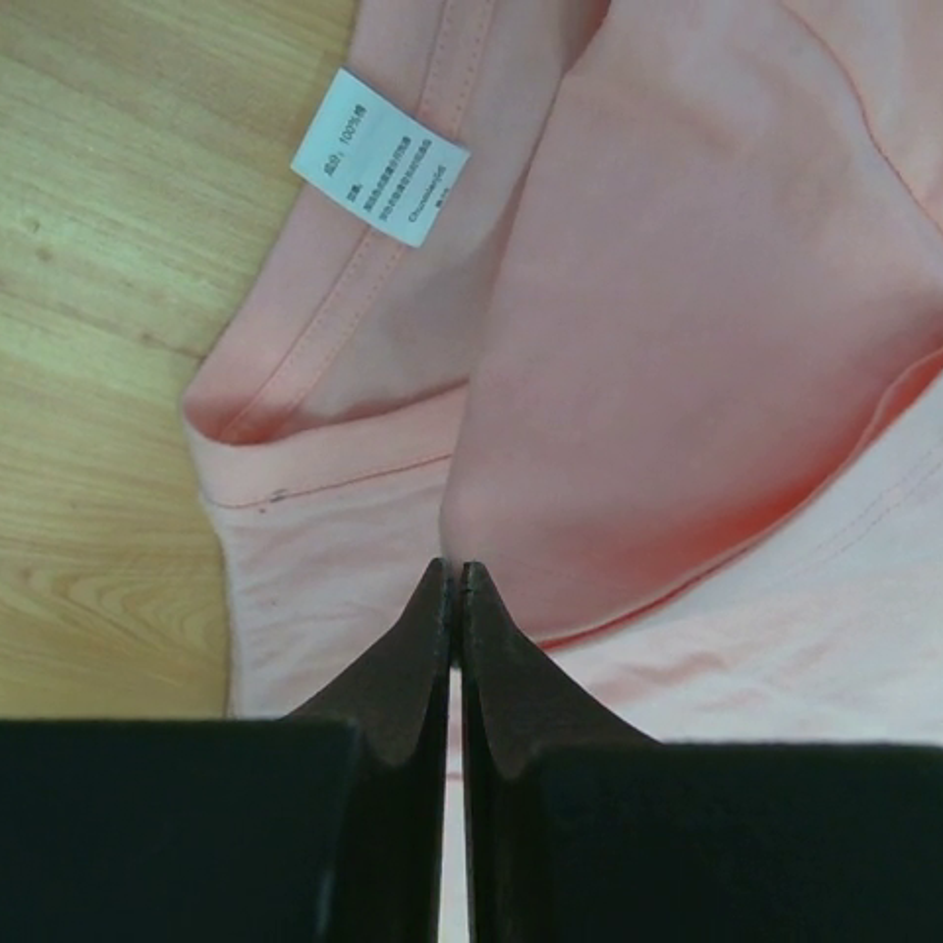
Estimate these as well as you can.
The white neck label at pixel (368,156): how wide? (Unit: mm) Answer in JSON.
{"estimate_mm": 34}
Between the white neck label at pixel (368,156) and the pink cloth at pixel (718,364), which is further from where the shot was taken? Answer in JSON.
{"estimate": "pink cloth"}
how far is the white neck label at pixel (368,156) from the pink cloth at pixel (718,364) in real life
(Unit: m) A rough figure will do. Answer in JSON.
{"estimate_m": 0.12}
